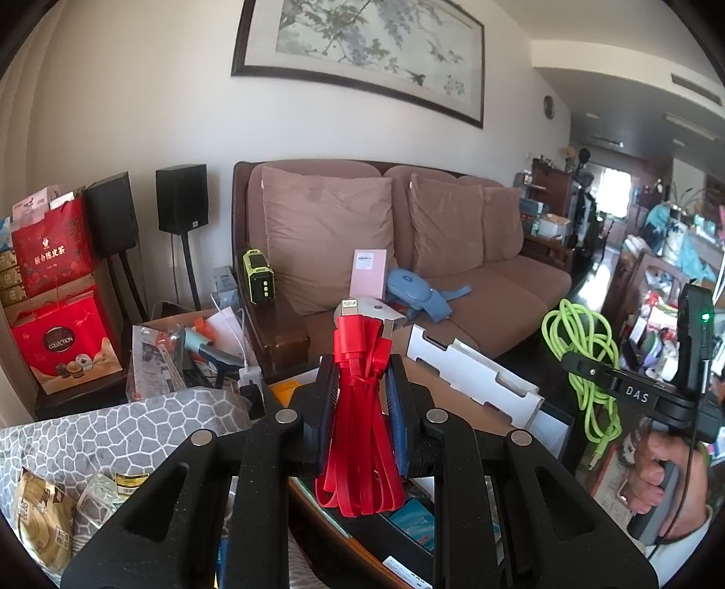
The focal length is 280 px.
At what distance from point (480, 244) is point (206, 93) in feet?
5.068

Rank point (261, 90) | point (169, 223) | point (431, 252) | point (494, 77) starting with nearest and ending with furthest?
point (169, 223) < point (261, 90) < point (431, 252) < point (494, 77)

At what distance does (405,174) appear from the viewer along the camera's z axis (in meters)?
1.218

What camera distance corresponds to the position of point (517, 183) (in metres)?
2.203

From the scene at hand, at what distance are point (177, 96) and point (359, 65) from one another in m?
0.853

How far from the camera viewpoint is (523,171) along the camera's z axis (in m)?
2.247

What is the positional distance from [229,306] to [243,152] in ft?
2.054

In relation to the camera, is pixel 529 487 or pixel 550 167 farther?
pixel 550 167

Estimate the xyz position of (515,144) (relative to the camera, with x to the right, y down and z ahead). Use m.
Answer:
(1.428, -1.353, 2.020)

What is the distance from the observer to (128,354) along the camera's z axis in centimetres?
61.2

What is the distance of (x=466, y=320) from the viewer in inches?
38.41

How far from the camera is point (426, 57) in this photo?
119.7 centimetres

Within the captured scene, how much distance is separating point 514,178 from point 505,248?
108.0 cm

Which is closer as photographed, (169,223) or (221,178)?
(169,223)

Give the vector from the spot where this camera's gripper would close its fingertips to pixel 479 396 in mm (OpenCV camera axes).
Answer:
(175, 119, 235)

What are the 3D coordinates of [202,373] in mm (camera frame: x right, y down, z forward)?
(-410, 213, 627)

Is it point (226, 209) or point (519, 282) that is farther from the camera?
point (519, 282)

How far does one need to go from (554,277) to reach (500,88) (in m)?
1.599

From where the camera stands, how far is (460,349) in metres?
0.401

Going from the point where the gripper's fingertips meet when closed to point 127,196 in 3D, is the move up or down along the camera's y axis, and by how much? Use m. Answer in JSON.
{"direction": "up", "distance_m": 0.316}

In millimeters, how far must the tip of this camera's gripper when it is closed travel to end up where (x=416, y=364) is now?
352

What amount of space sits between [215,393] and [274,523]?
0.395 metres

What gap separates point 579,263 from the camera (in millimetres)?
3103

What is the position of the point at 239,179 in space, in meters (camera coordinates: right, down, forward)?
(-0.471, -0.439, 0.957)

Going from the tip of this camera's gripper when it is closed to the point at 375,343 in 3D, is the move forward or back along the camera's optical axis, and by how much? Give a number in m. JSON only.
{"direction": "back", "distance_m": 0.020}

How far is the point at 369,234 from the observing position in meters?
1.038

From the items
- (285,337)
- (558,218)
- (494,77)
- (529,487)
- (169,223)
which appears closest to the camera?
(529,487)
